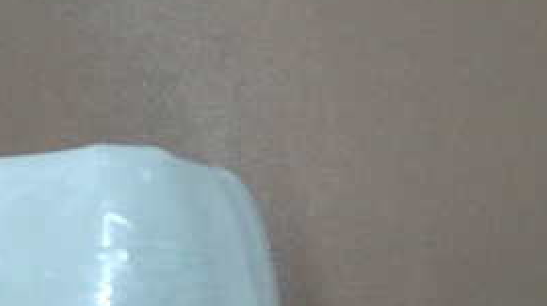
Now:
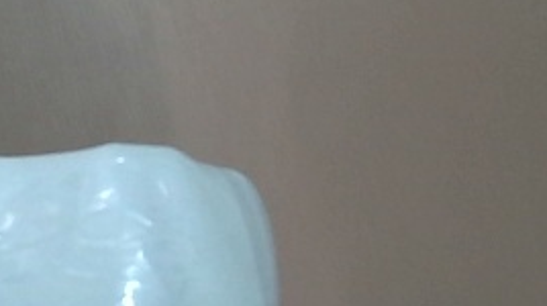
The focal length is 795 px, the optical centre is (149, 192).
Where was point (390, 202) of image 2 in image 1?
out of view
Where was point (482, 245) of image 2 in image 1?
out of view
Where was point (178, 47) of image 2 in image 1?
out of view
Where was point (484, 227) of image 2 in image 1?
out of view
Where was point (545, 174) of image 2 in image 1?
out of view
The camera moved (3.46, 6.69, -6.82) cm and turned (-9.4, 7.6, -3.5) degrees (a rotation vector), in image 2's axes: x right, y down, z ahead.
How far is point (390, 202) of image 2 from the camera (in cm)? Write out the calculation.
Same point in image 1: out of view, so can't triangulate
Depth by eye ≈ 27.0 cm
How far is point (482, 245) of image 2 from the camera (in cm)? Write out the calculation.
Same point in image 1: out of view, so can't triangulate
Depth by eye ≈ 27.2 cm
